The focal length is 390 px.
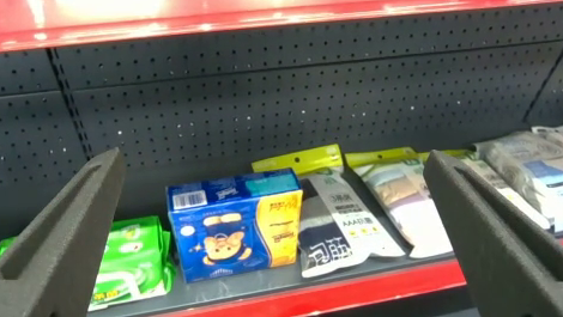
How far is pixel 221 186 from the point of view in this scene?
47.5cm

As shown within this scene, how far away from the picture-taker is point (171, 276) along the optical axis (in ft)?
1.703

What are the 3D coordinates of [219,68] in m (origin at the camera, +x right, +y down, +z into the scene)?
(-0.091, -0.131, 0.579)

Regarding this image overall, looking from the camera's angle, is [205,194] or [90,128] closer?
[205,194]

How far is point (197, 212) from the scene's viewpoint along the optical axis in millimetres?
445

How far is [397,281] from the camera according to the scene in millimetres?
560

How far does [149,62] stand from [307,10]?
1.167 feet

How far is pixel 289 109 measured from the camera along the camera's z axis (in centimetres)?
65.4

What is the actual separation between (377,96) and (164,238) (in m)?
0.427

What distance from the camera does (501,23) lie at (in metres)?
0.669

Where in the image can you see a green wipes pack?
(123, 263)

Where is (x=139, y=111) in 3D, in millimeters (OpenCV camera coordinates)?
(-216, -71, 583)

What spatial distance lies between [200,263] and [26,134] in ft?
1.087

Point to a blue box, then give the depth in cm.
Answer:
(232, 219), 46.5 cm

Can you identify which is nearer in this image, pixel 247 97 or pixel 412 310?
pixel 247 97

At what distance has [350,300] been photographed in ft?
1.799

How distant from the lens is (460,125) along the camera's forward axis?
30.86 inches

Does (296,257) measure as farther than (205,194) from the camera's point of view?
Yes

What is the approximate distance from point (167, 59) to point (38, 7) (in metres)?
0.335
